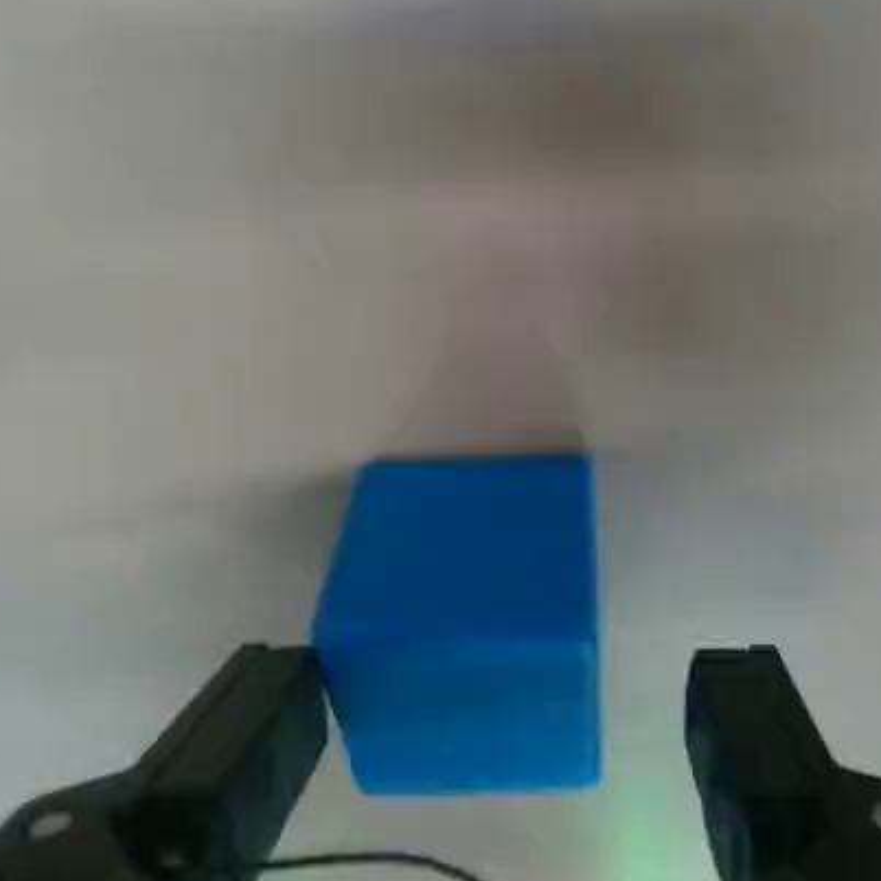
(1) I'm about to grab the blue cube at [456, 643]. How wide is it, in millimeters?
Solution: Close to 47 millimeters.
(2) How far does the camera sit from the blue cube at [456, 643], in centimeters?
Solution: Roughly 14.1 centimeters.
